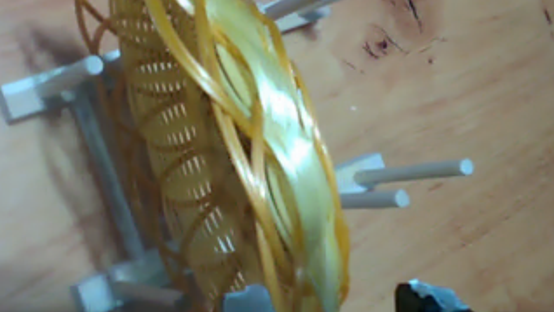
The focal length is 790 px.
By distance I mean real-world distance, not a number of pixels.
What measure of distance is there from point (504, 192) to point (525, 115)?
60 mm

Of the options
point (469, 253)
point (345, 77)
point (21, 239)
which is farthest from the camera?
point (469, 253)

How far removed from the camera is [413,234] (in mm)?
542

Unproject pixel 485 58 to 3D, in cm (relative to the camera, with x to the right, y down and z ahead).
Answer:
(14.8, -7.0, 58.3)

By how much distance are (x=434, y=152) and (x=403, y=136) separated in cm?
2.7

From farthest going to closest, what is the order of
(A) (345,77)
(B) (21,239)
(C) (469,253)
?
(C) (469,253) → (A) (345,77) → (B) (21,239)

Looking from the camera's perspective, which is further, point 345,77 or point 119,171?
point 345,77

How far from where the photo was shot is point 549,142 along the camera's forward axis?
1.992 feet

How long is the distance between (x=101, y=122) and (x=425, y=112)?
23.2 centimetres

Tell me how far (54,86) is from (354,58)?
8.42 inches

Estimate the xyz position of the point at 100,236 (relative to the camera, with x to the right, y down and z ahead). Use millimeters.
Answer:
(-99, 45, 436)

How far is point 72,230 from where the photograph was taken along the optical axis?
429 mm

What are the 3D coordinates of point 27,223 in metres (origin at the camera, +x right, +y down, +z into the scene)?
(-0.135, 0.037, 0.417)

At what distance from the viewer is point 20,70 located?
0.420 meters

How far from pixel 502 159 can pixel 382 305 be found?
0.145 meters

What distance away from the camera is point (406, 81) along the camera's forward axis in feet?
1.797

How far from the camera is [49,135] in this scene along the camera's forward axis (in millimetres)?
426

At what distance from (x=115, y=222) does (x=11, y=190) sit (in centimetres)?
6.1

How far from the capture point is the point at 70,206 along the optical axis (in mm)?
429

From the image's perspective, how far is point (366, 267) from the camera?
1.715 feet

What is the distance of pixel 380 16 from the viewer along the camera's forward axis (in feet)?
1.776

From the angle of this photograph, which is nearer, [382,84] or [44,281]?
[44,281]

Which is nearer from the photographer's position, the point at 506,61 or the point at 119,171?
the point at 119,171
